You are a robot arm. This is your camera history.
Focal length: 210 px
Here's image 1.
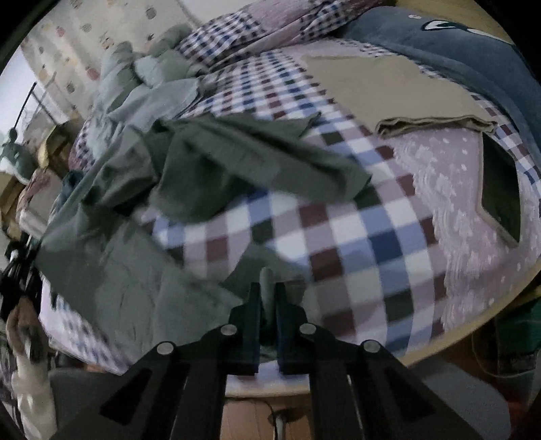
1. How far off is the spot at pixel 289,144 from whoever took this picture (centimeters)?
Approximately 18.7 centimeters.
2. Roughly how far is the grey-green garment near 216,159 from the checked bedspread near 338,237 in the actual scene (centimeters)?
Approximately 12.7 centimeters.
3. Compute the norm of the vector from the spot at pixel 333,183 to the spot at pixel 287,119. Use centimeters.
Approximately 17.4 centimeters.
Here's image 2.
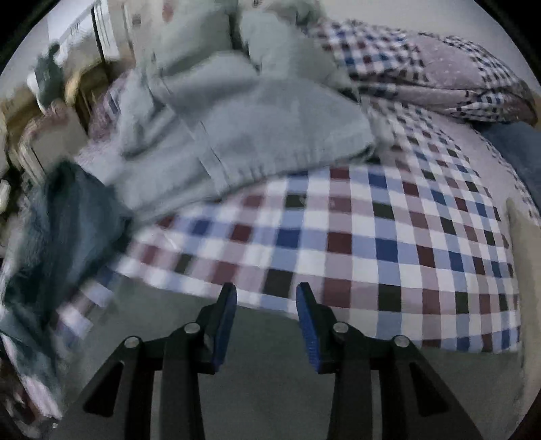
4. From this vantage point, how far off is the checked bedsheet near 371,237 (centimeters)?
Approximately 19.4 centimeters.
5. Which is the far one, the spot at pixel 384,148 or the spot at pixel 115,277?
The spot at pixel 384,148.
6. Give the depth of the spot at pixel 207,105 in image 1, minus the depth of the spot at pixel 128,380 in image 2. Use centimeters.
38.3 centimeters.
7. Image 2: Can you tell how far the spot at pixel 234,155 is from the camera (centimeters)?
Approximately 26.1 centimeters.
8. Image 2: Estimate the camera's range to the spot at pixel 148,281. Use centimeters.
Approximately 19.5 centimeters.
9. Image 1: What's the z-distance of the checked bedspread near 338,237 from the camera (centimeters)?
Approximately 15.8 centimeters.
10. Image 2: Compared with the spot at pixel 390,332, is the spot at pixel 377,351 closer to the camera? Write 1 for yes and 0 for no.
1
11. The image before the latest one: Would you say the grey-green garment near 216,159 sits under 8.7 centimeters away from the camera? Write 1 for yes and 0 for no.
0
